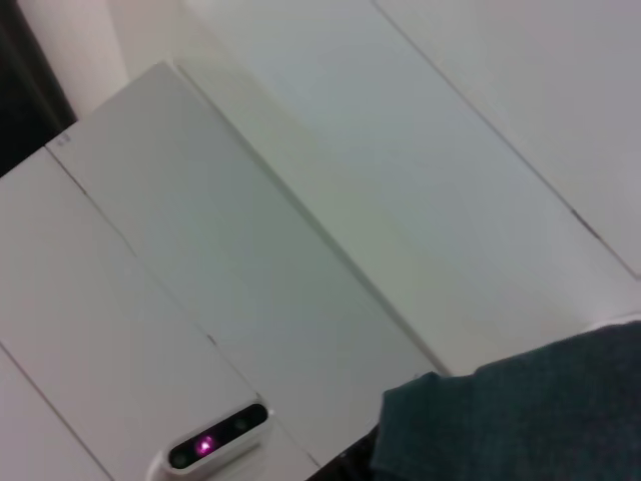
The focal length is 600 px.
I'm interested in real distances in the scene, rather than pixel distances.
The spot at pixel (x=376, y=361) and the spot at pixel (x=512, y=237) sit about 70.8 cm from each other.
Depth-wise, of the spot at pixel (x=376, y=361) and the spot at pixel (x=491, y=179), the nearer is the spot at pixel (x=491, y=179).
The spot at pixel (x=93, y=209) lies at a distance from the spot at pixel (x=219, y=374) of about 50.2 cm.
